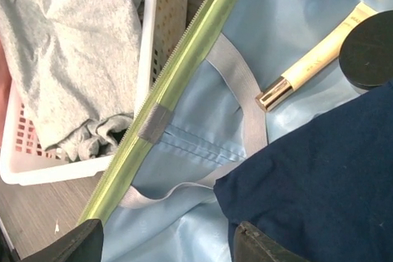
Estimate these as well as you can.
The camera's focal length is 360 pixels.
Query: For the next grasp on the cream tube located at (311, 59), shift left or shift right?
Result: right
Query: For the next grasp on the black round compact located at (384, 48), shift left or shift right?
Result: right
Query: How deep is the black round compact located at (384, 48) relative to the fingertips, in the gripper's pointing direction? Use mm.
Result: 172 mm
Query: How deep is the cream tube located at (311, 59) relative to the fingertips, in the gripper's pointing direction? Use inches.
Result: 7.7 in
